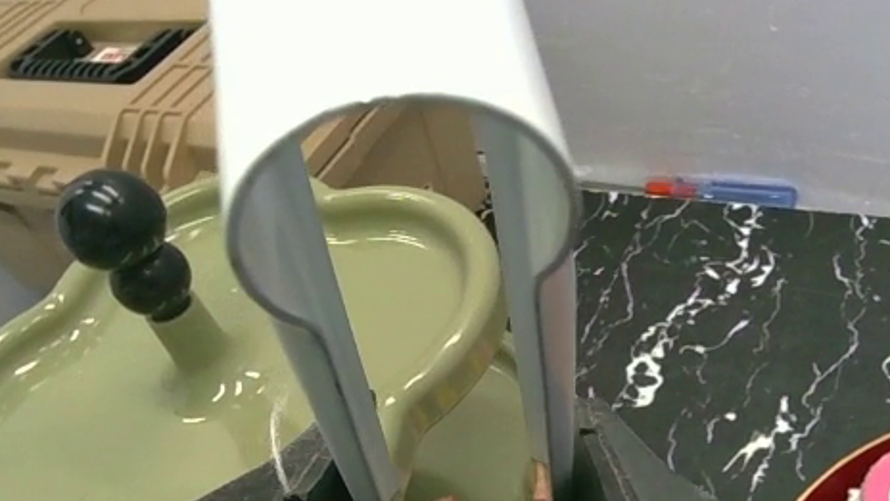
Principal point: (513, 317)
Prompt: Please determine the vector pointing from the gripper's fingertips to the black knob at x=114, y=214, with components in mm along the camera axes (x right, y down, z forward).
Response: (-102, -46, 78)

